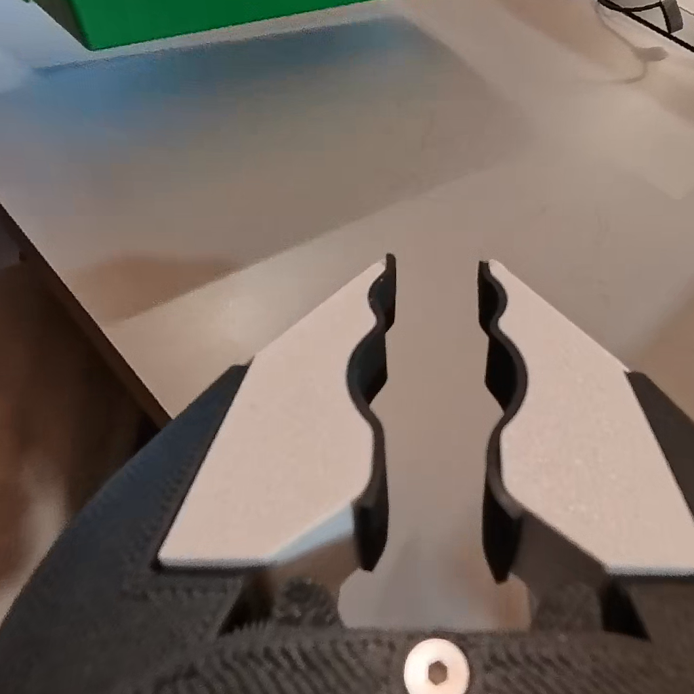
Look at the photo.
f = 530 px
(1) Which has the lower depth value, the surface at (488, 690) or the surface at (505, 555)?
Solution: surface at (488, 690)
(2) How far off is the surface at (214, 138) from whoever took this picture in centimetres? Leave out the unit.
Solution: 29.1
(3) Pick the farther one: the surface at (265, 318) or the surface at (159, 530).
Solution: surface at (265, 318)
